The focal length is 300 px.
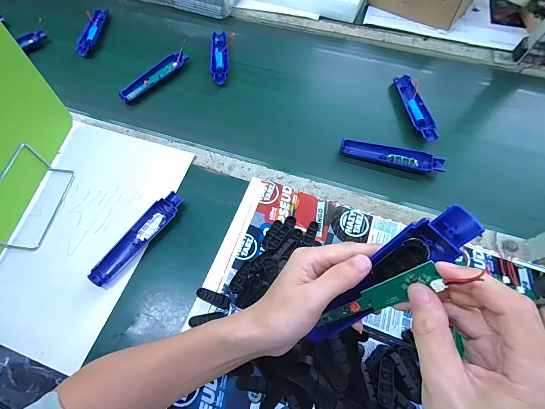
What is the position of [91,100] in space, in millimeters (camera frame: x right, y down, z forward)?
(-441, -253, 683)

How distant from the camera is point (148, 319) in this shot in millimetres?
398

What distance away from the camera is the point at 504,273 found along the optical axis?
0.443 metres

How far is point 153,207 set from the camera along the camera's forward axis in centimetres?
45.6

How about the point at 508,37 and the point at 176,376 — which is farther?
the point at 508,37

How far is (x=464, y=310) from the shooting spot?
8.75 inches

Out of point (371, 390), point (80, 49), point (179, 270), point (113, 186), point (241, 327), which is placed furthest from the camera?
point (80, 49)

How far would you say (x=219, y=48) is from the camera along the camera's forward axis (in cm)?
65.9

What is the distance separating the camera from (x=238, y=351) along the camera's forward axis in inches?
10.42

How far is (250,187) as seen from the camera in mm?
494

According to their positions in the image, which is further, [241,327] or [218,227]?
[218,227]

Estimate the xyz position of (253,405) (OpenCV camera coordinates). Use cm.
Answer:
(-2.5, 23.8, 35.3)

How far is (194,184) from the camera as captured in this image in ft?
1.647

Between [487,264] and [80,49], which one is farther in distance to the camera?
[80,49]

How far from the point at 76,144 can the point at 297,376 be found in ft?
1.719

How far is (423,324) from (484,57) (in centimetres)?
71.3

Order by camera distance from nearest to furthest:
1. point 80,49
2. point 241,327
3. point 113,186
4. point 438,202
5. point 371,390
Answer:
point 241,327 → point 371,390 → point 113,186 → point 438,202 → point 80,49

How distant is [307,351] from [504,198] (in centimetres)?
44.7

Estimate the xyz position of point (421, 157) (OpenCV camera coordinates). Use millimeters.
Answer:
(257, -82, 542)

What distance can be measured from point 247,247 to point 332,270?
21.5cm

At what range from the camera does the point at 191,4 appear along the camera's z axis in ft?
2.307

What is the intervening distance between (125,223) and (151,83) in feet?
1.048

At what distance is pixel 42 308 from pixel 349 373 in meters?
0.416
